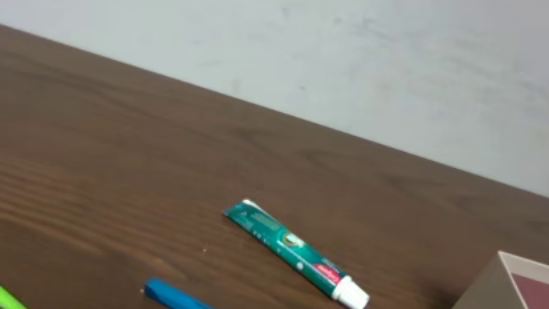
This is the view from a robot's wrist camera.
Work out how far the spot at pixel (163,104) is from the spot at pixel (513,21). Give it in inches. Number only.
=> 17.5
In this picture, how far from the camera is the spot at pixel (163,104)? Give it in inches. Number only.
=> 21.3
Range to the spot at pixel (219,59)? Give it in inches. Number only.
=> 23.5
Estimate the distance between the camera and the spot at pixel (89,19). Give it in inches. Number only.
=> 23.1
What distance is the spot at pixel (381,96) from the camera at? Give it in inches. Number only.
=> 23.8
